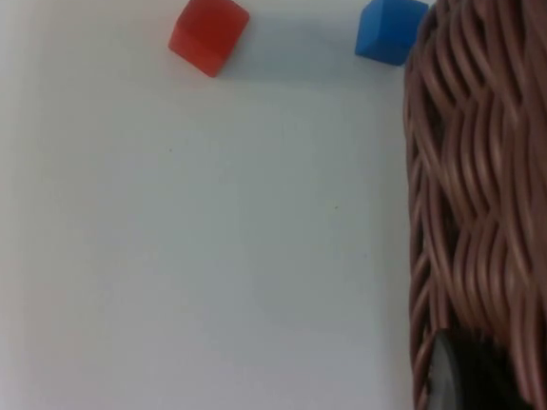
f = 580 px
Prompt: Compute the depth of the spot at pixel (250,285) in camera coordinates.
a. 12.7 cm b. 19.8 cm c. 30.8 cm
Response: c

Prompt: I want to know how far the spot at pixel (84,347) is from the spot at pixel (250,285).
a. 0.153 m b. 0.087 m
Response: b

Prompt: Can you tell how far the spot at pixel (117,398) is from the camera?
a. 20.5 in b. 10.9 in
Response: b

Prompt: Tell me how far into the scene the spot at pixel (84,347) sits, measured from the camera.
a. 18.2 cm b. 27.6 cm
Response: b

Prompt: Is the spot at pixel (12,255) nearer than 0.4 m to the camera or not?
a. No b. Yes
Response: b

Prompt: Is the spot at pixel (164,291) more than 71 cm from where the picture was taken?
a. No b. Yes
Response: a

